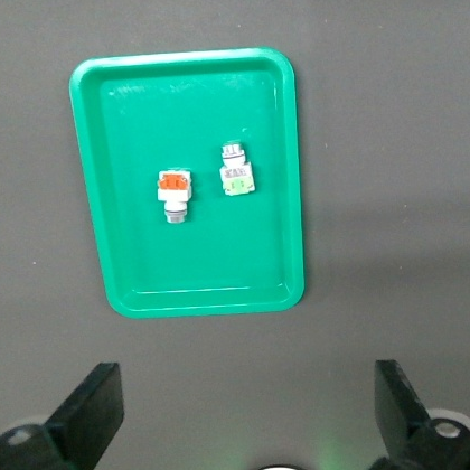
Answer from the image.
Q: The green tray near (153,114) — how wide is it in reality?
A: 260mm
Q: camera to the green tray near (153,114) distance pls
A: 538mm
